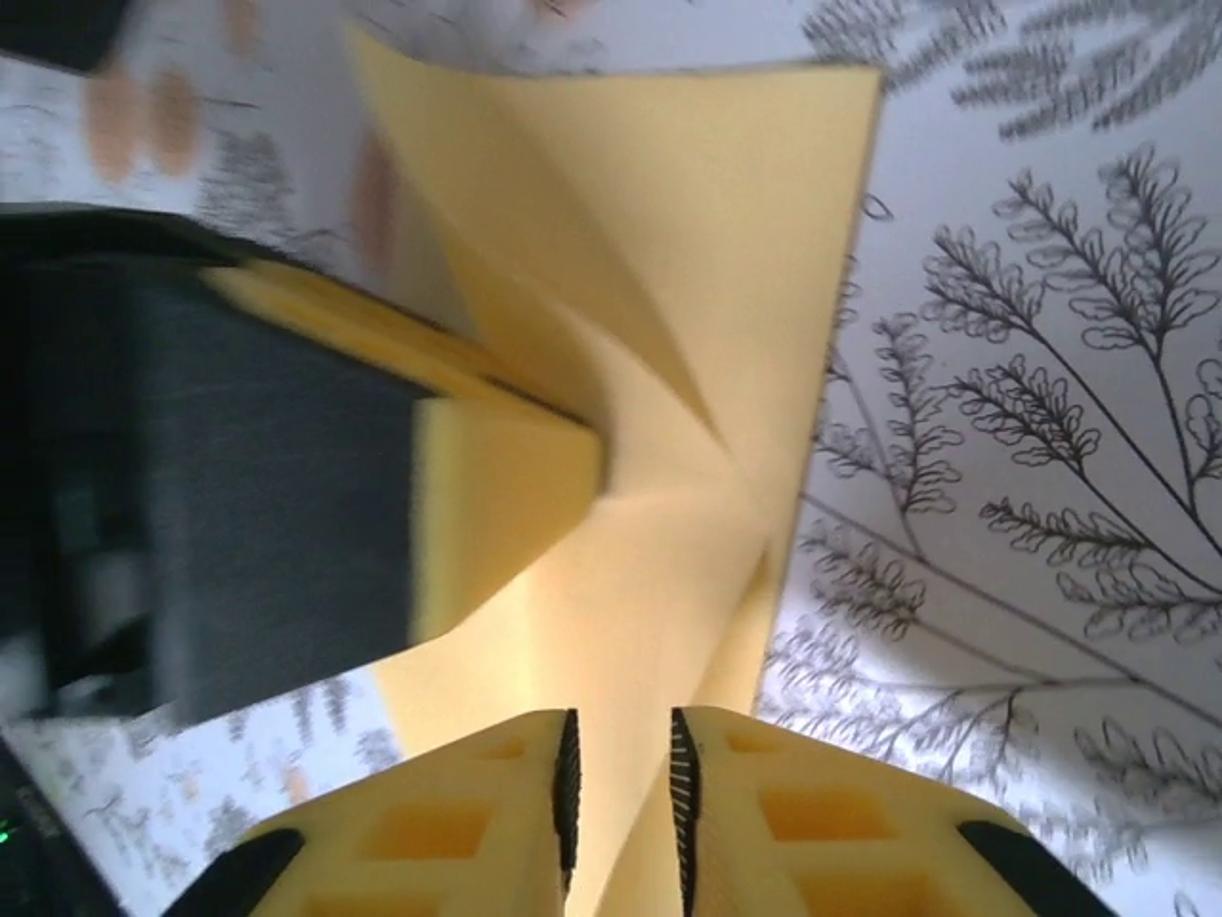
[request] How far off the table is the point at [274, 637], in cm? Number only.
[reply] 5.4
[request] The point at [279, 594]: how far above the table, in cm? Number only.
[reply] 5.4
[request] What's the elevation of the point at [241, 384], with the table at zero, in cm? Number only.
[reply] 5.8
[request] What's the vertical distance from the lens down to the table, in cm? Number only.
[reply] 10.2
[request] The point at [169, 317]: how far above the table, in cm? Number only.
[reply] 6.4
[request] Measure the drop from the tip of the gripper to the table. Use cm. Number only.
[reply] 3.2
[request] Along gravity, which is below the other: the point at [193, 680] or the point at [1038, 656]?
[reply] point at [1038, 656]
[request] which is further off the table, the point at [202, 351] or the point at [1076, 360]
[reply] point at [202, 351]
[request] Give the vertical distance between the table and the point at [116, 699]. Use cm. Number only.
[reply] 6.7
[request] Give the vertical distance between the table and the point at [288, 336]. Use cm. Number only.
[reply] 5.4
